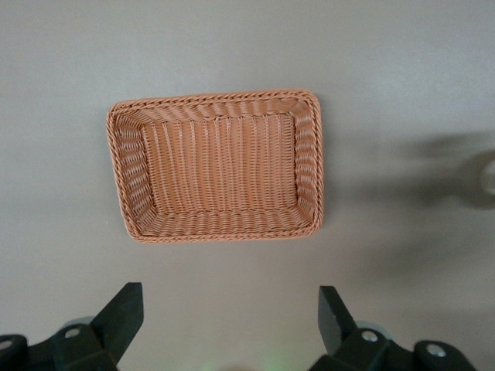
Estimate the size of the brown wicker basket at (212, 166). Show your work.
Real size ≈ 34.6 cm
Edges: (114, 174), (322, 161)
Apparent size = √((322 - 114)² + (174 - 161)²) = 208 px
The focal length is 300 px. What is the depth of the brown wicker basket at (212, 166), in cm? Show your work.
Depth = focal length · real size / apparent size = 300 · 34.6 / 208 = 49.9 cm
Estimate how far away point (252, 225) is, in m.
0.543
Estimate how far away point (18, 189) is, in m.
0.587
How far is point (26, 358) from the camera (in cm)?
10.1
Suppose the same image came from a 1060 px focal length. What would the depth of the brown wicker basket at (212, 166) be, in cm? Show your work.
Depth = focal length · real size / apparent size = 1060 · 34.6 / 208 = 176.3 cm
